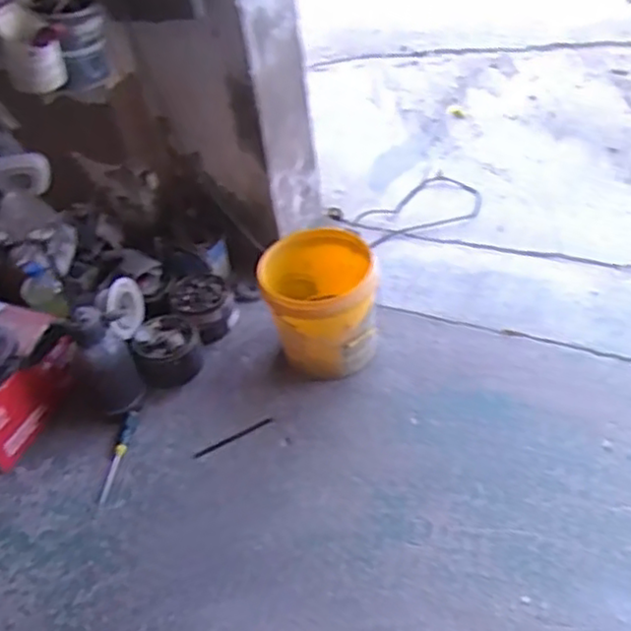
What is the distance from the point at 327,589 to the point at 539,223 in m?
1.271

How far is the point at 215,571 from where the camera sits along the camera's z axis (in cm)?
130.1

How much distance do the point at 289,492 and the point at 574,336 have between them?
0.756 metres

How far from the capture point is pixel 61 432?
5.231ft

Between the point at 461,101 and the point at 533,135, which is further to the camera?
the point at 461,101

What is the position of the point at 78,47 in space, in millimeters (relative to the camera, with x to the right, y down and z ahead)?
(-461, -521, 1346)

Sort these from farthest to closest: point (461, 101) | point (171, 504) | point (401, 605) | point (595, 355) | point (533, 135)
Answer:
point (461, 101), point (533, 135), point (595, 355), point (171, 504), point (401, 605)

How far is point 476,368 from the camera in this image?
1571mm

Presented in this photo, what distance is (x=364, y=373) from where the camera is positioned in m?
1.607

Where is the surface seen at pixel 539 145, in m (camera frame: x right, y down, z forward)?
(0.797, -0.604, 2.448)

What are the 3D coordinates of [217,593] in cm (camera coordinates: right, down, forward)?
(-17.8, 50.1, 127.1)

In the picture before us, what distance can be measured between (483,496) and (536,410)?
0.237 m

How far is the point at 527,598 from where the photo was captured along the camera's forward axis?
1205 mm

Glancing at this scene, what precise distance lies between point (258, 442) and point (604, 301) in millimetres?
920

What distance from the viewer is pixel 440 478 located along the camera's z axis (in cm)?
139.4

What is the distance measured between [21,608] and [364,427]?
28.96 inches

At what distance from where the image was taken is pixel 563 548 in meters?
1.260

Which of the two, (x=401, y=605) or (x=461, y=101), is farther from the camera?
(x=461, y=101)

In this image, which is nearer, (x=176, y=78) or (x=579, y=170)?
(x=176, y=78)

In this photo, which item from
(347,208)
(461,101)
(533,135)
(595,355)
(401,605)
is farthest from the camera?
(461,101)

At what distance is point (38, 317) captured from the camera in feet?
5.312

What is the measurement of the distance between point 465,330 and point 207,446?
665 millimetres

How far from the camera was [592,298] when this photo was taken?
1738 mm
